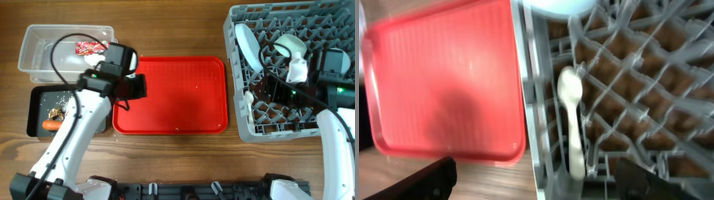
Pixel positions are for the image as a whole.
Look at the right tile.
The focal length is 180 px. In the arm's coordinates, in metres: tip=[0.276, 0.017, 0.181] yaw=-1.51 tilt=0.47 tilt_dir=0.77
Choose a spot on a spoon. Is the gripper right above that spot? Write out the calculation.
Spoon: at (572, 122)
Where the gripper would land: (572, 116)
Gap right in the picture ≈ 0.001 m
Gap up in the picture ≈ -0.009 m
Picture right, in the arm's axes = (cos(yaw), sin(yaw)) = (cos(-1.51), sin(-1.51)) = (0.061, -0.998)
Picture up, in the arm's axes = (-sin(yaw), cos(yaw)) = (0.998, 0.061)
Move = gap right × picture right + gap up × picture up = 0.001 × (0.061, -0.998) + (-0.009) × (0.998, 0.061) = (-0.009, -0.002) m
New position = tip + move = (0.276, 0.017) + (-0.009, -0.002) = (0.267, 0.015) m
Length of the move = √((-0.009)² + (-0.002)²) = 0.009 m
Lined up (within 0.02 m)? 0.009 < 0.02, so yes
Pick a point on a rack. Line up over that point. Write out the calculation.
Rack: at (625, 83)
Where the gripper would land: (572, 116)
Gap right in the picture ≈ 0.069 m
Gap up in the picture ≈ 0.046 m
Picture right, in the arm's axes = (cos(yaw), sin(yaw)) = (cos(-1.51), sin(-1.51)) = (0.061, -0.998)
Picture up, in the arm's axes = (-sin(yaw), cos(yaw)) = (0.998, 0.061)
Move = gap right × picture right + gap up × picture up = 0.069 × (0.061, -0.998) + 0.046 × (0.998, 0.061) = (0.050, -0.066) m
New position = tip + move = (0.276, 0.017) + (0.050, -0.066) = (0.326, -0.049) m
Length of the move = √(0.050² + (-0.066)²) = 0.083 m
Lined up before moving (within 0.02 m)? 0.083 ≥ 0.02, so no
